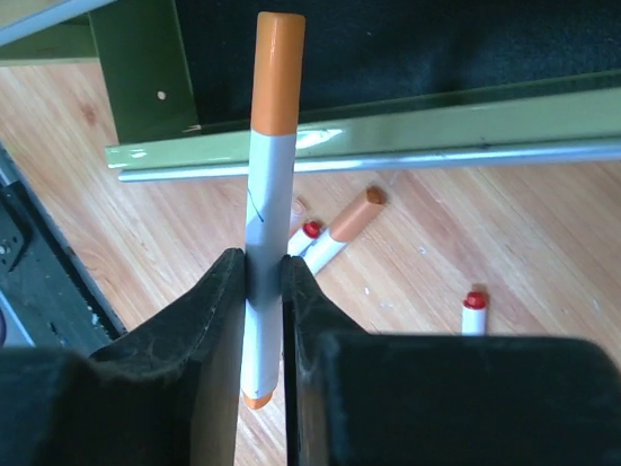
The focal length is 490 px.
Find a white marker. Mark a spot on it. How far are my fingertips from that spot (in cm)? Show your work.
Where the fingertips would meet: at (264, 261), depth: about 14.9 cm
White marker: at (280, 31), depth: about 11.9 cm
Forward = object depth - fingertip depth = 11.9 - 14.9 = -3.0 cm
Right of the fingertips: about 0.5 cm
Down from the fingertips: about -6.0 cm
Distance = sqrt(forward^2 + right^2 + down^2) = sqrt((-3.0)^2 + 0.5^2 + (-6.0)^2) = 6.7 cm
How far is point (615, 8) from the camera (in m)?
0.158
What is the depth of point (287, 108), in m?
0.126
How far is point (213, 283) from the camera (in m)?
0.111
